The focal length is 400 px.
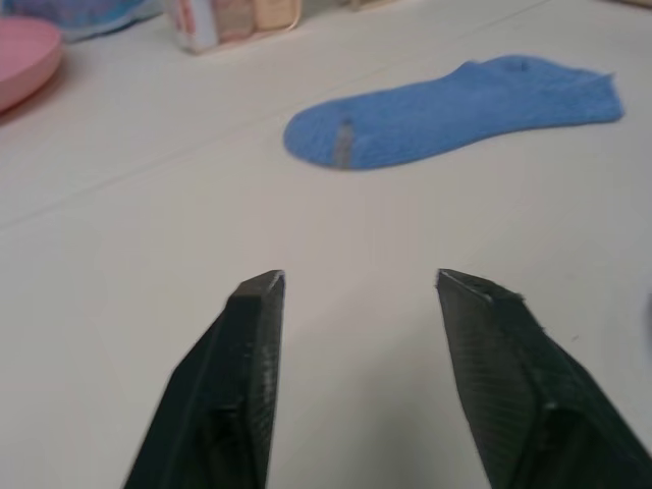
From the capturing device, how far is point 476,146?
0.24 metres

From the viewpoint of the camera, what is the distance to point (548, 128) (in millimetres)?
246

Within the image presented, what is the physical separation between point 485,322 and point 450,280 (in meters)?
0.02

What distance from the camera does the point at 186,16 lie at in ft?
1.11

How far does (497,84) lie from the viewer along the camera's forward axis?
0.926ft

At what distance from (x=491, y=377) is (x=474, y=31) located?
0.39 meters

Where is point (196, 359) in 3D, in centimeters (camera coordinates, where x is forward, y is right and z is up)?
(6.6, -2.1, -1.9)

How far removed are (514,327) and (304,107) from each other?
252mm

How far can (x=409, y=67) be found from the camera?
32.2 centimetres

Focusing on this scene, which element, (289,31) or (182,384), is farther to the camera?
(289,31)

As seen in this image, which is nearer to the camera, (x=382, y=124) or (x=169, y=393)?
(x=169, y=393)

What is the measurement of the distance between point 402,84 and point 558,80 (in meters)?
0.11

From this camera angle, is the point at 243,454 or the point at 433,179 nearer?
the point at 243,454

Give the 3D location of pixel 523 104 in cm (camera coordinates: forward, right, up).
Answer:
(26.1, 12.9, 9.2)

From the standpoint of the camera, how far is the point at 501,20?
0.39 m

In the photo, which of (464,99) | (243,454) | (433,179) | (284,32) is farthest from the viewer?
(284,32)

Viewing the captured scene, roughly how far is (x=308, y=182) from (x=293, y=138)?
0.04 meters

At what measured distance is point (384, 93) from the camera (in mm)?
284

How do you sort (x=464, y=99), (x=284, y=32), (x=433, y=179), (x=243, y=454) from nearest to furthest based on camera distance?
(x=243, y=454) → (x=433, y=179) → (x=464, y=99) → (x=284, y=32)

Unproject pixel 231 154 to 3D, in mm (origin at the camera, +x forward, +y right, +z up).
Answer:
(253, -59, 57)

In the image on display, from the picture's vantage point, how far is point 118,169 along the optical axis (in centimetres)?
25.3

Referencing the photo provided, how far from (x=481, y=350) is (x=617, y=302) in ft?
0.39

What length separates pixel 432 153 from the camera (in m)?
0.23
